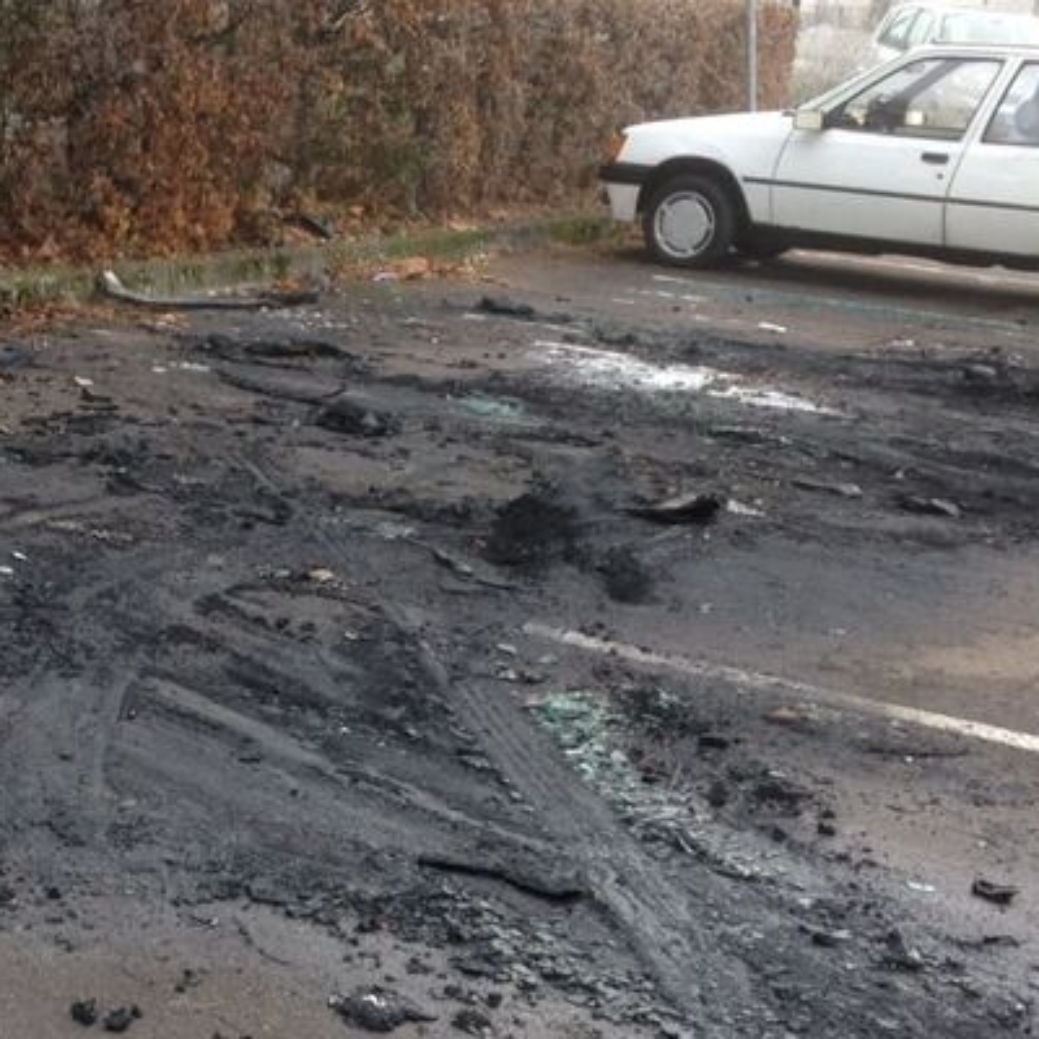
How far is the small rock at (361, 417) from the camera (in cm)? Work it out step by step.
Edges: (316, 410), (397, 428)
Actual size: about 38.2 cm
Apparent size = sqrt((397 - 316)^2 + (428 - 410)^2) = 83 px
Focal length: about 1750 px
Distance = focal length * actual size / apparent size = 1750 * 38.2 / 83 = 805.4 cm
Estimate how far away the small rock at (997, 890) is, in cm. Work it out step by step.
Edges: (970, 886), (1016, 898)
Actual size: about 11.0 cm
Apparent size = sqrt((1016 - 970)^2 + (898 - 886)^2) = 48 px
Distance = focal length * actual size / apparent size = 1750 * 11.0 / 48 = 401.0 cm
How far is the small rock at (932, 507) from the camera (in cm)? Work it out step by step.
Edges: (895, 501), (960, 510)
Actual size: about 27.2 cm
Apparent size = sqrt((960 - 895)^2 + (510 - 501)^2) = 66 px
Distance = focal length * actual size / apparent size = 1750 * 27.2 / 66 = 721.2 cm
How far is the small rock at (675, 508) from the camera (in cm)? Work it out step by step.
Edges: (625, 513), (725, 505)
Actual size: about 39.3 cm
Apparent size = sqrt((725 - 625)^2 + (513 - 505)^2) = 100 px
Distance = focal length * actual size / apparent size = 1750 * 39.3 / 100 = 687.8 cm
